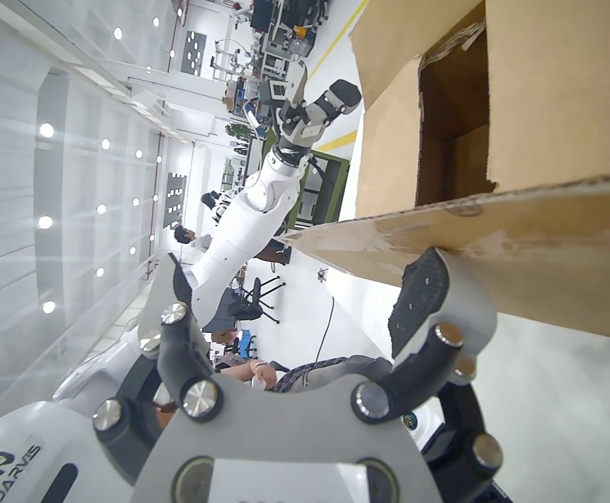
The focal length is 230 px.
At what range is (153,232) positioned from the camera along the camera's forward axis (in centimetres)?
650.8

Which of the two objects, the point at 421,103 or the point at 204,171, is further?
the point at 204,171

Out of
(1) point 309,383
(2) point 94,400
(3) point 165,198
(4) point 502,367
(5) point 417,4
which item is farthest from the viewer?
(3) point 165,198

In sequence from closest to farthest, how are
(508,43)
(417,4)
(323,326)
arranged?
1. (508,43)
2. (417,4)
3. (323,326)

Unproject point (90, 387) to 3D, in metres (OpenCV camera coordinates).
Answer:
(-0.396, 0.281, 0.406)

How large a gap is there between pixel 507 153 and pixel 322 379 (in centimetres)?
94.9

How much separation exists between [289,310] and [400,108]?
2.784 meters

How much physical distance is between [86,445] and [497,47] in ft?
2.087

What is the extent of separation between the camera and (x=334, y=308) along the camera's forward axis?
1.844 metres

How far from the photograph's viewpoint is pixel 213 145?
6.393 meters

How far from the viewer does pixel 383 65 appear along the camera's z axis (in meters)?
0.264

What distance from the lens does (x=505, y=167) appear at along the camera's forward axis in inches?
5.20

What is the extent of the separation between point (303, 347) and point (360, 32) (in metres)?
2.380

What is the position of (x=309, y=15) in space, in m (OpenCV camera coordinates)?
(0.225, -3.769, 3.529)

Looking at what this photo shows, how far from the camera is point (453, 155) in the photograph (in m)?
0.331

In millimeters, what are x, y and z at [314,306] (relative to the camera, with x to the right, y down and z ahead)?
(176, 623, 2206)

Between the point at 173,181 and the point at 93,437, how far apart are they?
7.247 m

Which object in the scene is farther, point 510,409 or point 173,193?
point 173,193

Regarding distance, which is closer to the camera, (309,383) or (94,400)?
(94,400)

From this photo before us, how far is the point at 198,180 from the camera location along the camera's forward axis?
258.26 inches

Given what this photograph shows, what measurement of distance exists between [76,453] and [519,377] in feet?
1.904

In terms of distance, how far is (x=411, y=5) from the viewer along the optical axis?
0.649 feet

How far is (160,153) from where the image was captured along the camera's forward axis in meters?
6.366
